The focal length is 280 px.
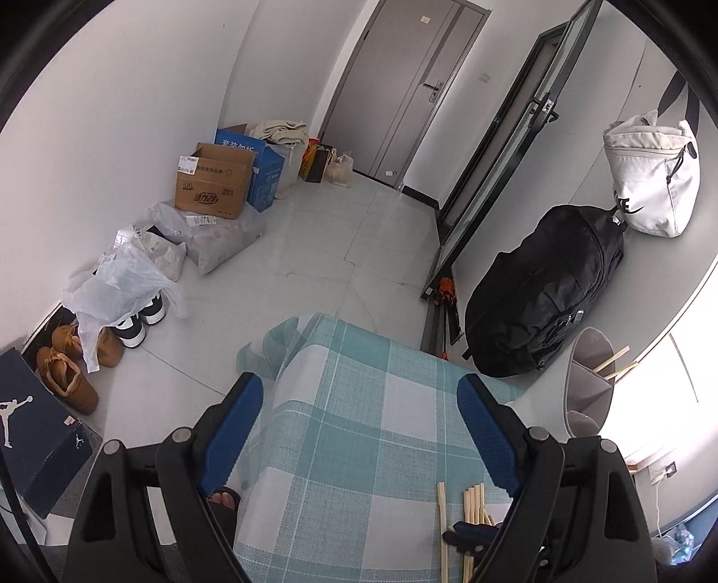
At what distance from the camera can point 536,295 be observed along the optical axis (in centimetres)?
47.0

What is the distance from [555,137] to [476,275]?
0.712 meters

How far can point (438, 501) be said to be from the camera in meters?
0.219

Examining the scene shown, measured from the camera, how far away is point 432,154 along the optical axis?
2.038 m

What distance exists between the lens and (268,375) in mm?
547

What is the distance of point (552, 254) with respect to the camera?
466mm

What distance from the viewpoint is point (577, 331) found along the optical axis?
47.6 cm

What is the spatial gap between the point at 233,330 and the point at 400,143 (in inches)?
81.91

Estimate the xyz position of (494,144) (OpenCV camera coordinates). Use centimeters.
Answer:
(96.3, -114.5, 153.5)

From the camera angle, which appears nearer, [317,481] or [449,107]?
[317,481]

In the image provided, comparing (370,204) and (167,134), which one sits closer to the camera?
(167,134)

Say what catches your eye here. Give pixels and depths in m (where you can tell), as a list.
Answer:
- white bag (651, 180)
- grey utensil holder (588, 381): 0.235 m
- black backpack (547, 291): 0.446 m

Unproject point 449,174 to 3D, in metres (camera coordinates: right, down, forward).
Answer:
(0.793, -1.140, 2.113)

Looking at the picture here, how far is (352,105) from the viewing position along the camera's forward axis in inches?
74.59

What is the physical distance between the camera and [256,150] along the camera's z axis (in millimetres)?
932

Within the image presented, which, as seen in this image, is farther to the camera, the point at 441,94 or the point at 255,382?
the point at 441,94

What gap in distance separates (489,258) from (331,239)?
72.1cm

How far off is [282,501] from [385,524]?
0.307 feet
